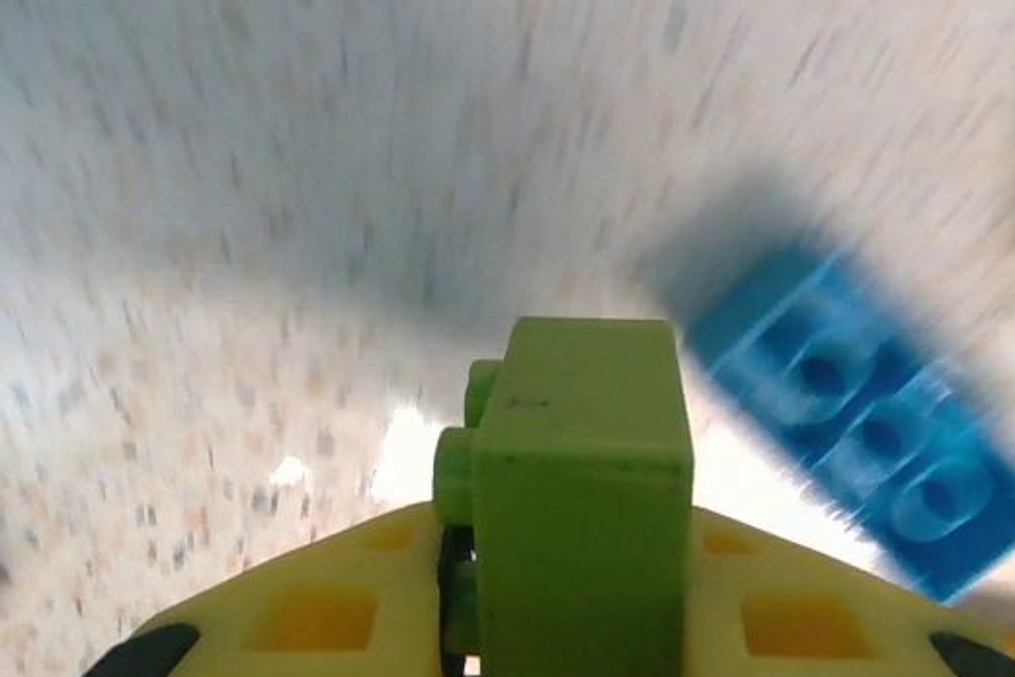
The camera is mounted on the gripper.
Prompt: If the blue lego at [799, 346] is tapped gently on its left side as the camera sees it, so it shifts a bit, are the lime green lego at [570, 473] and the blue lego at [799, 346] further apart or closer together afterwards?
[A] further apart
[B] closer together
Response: [A]

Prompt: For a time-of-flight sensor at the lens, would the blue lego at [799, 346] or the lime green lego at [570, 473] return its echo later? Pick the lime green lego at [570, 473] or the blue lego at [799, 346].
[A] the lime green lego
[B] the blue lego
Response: [B]

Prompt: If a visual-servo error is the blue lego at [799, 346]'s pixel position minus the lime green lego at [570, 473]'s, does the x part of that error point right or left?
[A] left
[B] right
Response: [B]

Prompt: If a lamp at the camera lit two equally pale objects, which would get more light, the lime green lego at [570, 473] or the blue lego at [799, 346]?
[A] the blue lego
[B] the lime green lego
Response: [B]

